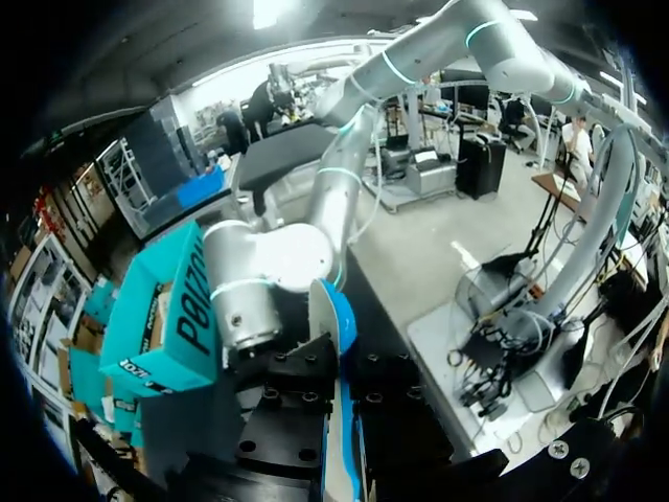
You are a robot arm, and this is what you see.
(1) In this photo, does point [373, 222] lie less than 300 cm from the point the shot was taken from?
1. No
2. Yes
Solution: 2
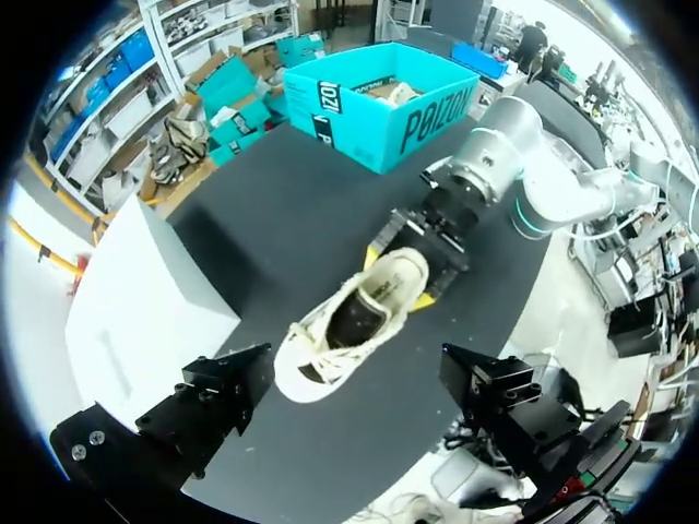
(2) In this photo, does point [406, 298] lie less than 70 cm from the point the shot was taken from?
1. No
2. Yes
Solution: 2
